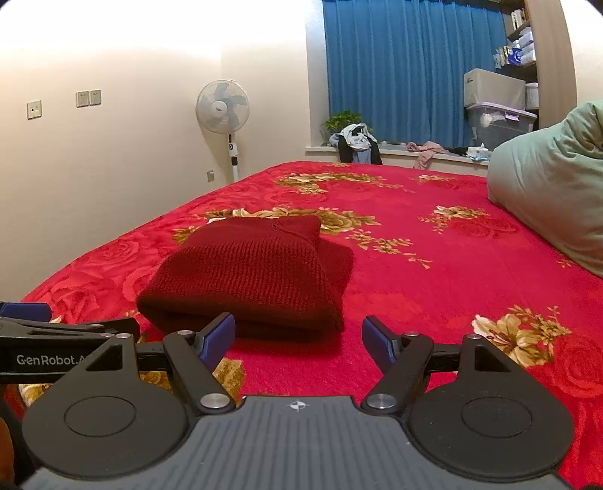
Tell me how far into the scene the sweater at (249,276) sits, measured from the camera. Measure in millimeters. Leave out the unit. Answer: 326
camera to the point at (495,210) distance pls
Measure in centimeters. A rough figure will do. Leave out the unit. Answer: 83
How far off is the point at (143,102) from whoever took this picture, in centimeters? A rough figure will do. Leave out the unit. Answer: 143
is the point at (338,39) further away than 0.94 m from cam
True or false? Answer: True.
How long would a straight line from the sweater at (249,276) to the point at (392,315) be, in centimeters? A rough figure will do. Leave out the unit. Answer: 20
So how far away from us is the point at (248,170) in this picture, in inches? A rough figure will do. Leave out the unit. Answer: 92
